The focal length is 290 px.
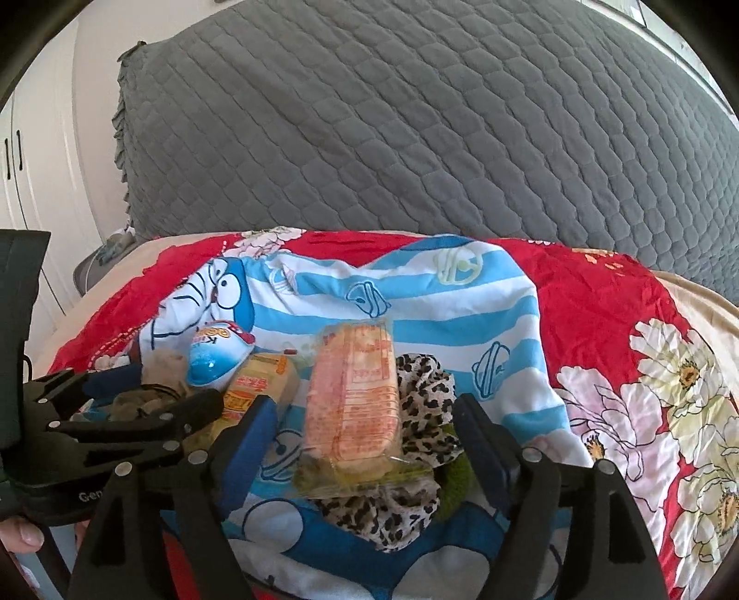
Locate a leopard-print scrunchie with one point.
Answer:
[423, 406]

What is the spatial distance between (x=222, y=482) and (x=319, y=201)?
17.68 inches

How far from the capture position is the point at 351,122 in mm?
355

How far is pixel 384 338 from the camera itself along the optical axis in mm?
135

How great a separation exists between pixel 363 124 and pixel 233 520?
18.94 inches

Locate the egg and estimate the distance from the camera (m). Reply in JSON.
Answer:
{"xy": [215, 353], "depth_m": 0.169}

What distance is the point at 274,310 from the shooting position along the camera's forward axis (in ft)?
0.835

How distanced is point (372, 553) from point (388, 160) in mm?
452

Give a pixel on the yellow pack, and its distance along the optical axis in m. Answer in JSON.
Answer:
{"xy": [259, 383], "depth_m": 0.165}

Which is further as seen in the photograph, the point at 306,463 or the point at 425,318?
the point at 425,318

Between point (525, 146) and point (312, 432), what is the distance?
45.9 cm

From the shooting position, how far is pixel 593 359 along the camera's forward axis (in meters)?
0.172

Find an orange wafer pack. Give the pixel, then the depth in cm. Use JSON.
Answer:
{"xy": [358, 402], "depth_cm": 10.7}

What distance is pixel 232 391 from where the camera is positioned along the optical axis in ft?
0.528

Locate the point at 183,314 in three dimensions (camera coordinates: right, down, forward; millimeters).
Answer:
(-162, -7, 213)

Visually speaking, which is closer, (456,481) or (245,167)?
(456,481)

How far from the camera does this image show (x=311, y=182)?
1.379 ft

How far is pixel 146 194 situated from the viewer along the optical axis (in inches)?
18.56

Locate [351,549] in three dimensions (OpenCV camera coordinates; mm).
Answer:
(-8, 113, 108)

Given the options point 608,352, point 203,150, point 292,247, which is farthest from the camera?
point 203,150

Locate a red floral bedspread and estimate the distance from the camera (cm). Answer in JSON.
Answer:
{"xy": [601, 323], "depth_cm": 19.4}

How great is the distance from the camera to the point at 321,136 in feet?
1.229
